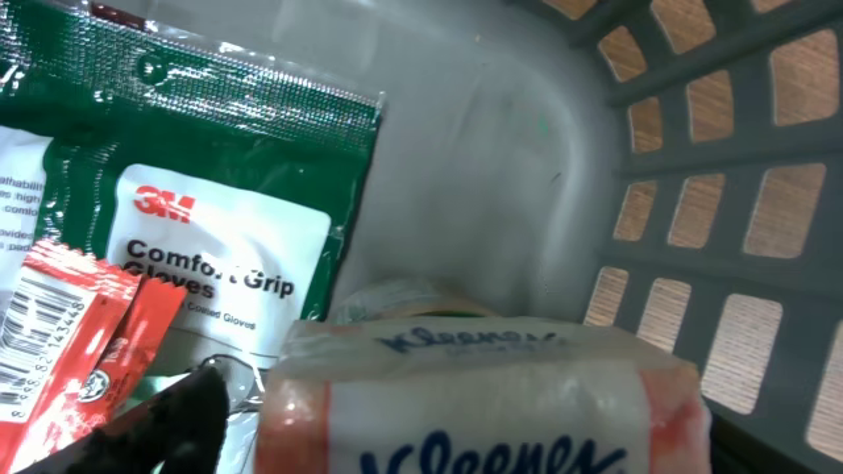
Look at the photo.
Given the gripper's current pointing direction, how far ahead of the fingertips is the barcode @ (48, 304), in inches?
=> about 0.3 inches
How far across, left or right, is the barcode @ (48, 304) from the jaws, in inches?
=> left 3.3 inches
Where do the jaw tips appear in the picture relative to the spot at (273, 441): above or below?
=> above
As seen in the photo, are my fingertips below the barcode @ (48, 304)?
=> yes
